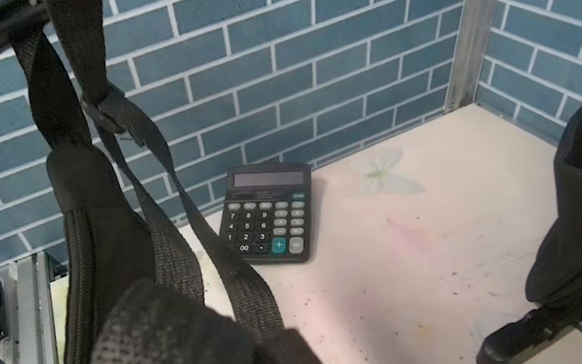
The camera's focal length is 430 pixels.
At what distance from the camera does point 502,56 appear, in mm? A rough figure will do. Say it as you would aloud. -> seven hundred thirty-seven millimetres
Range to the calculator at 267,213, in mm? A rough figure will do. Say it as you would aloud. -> five hundred sixty-five millimetres
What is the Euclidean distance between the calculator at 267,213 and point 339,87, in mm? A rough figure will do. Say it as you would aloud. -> two hundred twenty-nine millimetres
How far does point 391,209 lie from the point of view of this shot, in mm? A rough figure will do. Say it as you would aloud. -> five hundred ninety-seven millimetres
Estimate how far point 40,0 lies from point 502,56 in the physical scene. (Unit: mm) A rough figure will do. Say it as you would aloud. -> seven hundred twenty-four millimetres
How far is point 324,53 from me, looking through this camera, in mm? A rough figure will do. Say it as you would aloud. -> six hundred forty-two millimetres
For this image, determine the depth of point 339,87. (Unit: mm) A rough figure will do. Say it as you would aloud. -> six hundred eighty-six millimetres
